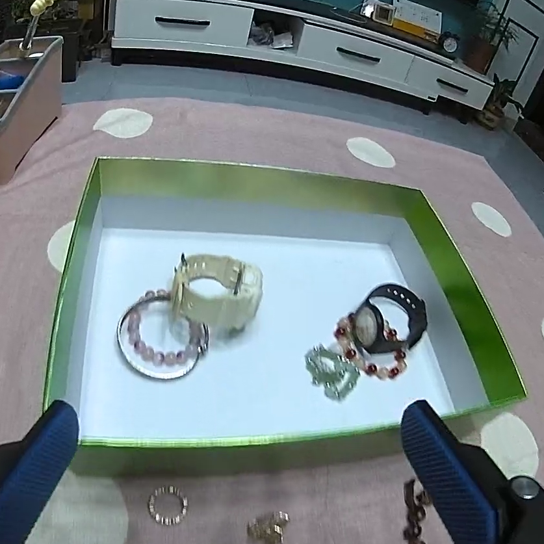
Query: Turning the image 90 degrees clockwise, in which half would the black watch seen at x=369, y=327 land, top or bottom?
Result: bottom
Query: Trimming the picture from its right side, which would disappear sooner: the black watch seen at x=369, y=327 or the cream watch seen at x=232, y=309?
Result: the black watch
